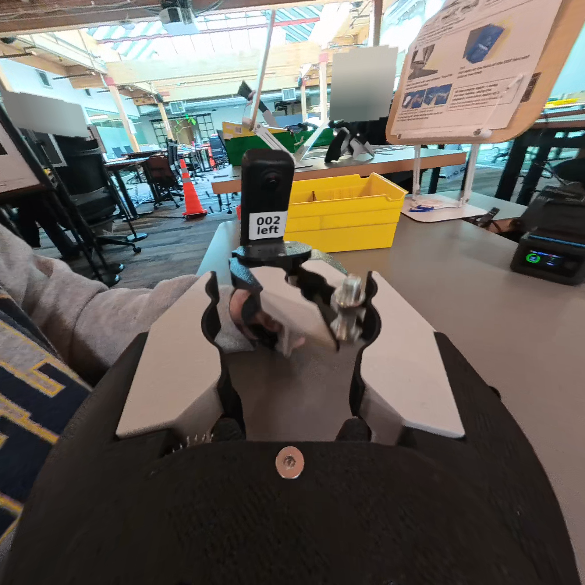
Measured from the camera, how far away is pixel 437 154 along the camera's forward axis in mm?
725

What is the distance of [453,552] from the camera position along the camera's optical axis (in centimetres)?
3.9

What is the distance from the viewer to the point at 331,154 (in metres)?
0.803

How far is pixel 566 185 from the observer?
180.4 cm

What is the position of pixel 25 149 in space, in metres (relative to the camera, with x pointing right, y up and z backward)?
(-0.640, 0.344, -0.589)

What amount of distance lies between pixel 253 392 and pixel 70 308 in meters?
0.226

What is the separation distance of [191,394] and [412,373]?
0.064 metres

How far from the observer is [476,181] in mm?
3329

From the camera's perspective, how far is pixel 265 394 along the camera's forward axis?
0.762 ft

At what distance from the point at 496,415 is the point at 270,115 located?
2.408m

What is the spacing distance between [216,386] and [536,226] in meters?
0.486

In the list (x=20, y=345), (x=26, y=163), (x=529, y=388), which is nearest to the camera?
(x=20, y=345)

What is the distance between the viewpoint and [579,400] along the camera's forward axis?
0.198 metres

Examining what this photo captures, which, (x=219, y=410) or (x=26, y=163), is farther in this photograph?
(x=26, y=163)

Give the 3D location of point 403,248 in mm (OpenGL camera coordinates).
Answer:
(208, 82, -460)

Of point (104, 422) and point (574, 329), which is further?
point (574, 329)

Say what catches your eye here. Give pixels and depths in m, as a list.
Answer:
- yellow bin (342, 218): 0.428 m
- bolt (345, 310): 0.126 m
- bench (474, 316): 0.290 m

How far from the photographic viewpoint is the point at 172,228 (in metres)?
3.130
